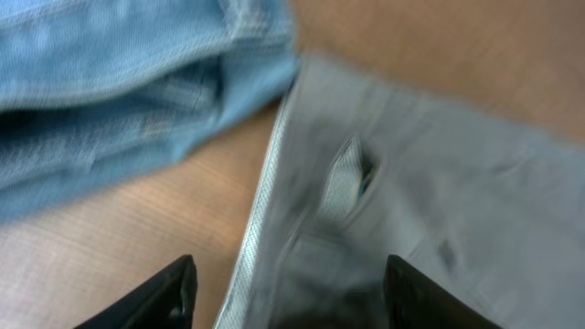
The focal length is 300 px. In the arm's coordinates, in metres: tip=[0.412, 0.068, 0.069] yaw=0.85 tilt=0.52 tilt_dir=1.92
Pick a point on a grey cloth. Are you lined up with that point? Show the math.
Grey cloth: at (470, 205)
Spot straight below the gripper: (253, 221)
Offset right in the image ≈ 0.163 m
Offset up in the image ≈ 0.005 m
Image right, in the arm's axes = (cos(yaw), sin(yaw)) = (cos(0.85), sin(0.85)) = (0.660, 0.751)
Image up, in the arm's axes = (-sin(yaw), cos(yaw)) = (-0.751, 0.660)
Move = offset right × image right + offset up × image up = 0.163 × (0.660, 0.751) + 0.005 × (-0.751, 0.660) = (0.104, 0.126) m
Target = tip + move = (0.412, 0.068) + (0.104, 0.126) = (0.516, 0.194) m
Length of the move = √(0.104² + 0.126²) = 0.163 m
Lined up (within 0.02 m)? 0.163 ≥ 0.02, so no
